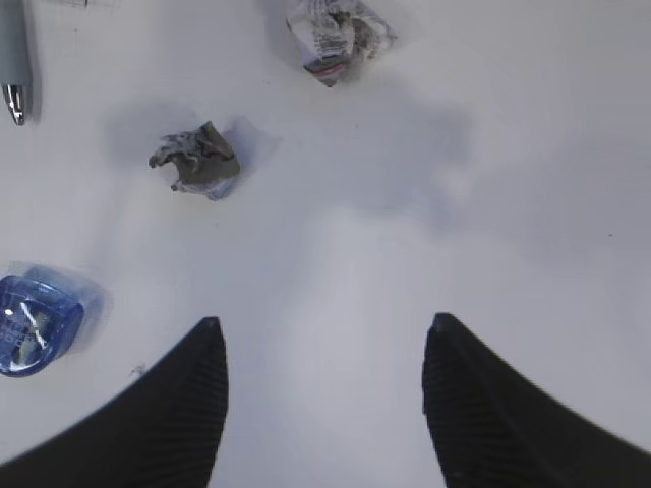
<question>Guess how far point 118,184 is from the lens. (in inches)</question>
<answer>8.9 inches.</answer>
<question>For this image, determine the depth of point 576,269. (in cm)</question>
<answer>Estimated at 22.9 centimeters.</answer>
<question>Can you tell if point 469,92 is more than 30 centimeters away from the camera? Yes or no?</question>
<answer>no</answer>
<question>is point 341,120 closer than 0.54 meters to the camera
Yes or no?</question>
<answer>yes</answer>
